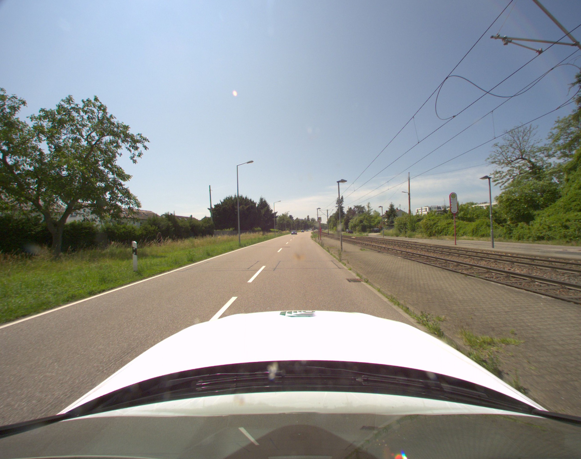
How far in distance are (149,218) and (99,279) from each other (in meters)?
22.9

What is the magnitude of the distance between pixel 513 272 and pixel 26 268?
673 inches

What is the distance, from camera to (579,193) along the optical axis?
1968 cm

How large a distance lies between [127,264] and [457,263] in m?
14.6

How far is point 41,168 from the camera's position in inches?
480

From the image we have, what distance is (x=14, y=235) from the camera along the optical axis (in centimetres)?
1325

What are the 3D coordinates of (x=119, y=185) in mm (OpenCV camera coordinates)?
(-12631, -3040, 15653)

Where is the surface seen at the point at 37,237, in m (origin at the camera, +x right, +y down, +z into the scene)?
(-17.03, 0.64, 14.43)

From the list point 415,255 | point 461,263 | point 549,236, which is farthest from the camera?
point 549,236

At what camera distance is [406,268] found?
24.7ft

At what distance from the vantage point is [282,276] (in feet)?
23.9

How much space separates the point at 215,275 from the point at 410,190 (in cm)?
4094

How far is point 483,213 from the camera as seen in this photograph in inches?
2096

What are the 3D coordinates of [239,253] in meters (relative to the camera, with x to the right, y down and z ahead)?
(-3.87, 1.73, 15.14)

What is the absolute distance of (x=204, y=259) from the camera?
12094mm

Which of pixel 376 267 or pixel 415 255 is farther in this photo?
pixel 415 255

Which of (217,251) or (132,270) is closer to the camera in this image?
(132,270)

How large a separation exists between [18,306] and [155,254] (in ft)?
32.9

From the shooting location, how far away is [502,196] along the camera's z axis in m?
26.4

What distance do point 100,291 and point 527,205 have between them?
37.1 metres

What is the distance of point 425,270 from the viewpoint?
708 cm

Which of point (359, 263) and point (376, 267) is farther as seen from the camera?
point (359, 263)

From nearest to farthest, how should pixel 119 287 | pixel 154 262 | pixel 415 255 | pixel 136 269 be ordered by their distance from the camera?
pixel 119 287 → pixel 136 269 → pixel 154 262 → pixel 415 255
